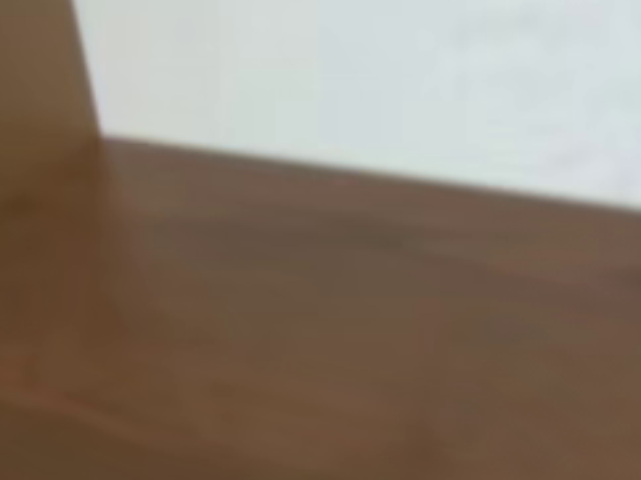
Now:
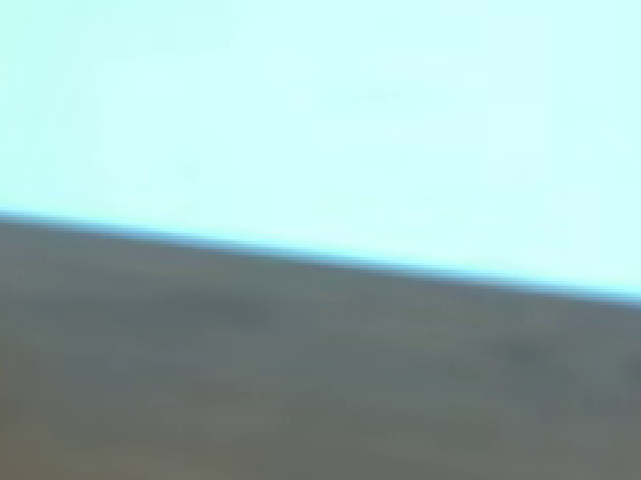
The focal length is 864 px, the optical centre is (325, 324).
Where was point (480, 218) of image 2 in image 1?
[615, 146]
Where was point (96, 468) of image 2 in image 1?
[257, 383]
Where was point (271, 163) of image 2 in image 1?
[409, 91]
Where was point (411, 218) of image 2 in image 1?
[545, 146]
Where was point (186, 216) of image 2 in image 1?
[325, 142]
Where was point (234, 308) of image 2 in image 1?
[373, 234]
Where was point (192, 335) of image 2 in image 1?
[335, 260]
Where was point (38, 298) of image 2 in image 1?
[193, 223]
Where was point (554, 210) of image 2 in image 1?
out of view
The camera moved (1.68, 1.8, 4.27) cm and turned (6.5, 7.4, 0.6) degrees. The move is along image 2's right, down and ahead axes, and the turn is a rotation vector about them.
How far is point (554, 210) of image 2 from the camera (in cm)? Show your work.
Match in image 1: out of view, so can't triangulate
Depth by eye ≈ 62.5 cm
